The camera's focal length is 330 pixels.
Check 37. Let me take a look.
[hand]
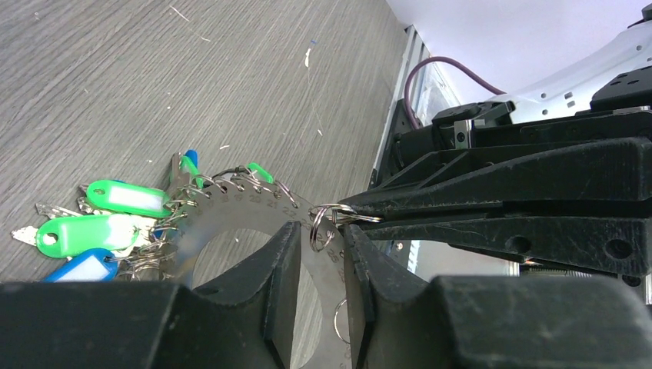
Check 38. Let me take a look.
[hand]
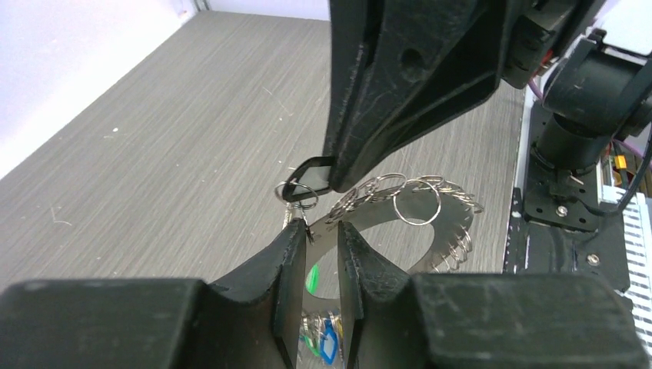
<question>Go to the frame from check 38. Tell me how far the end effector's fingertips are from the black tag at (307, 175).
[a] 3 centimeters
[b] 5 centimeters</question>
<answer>a</answer>
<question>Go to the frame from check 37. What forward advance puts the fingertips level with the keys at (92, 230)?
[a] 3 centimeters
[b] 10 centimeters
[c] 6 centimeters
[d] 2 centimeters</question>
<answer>d</answer>
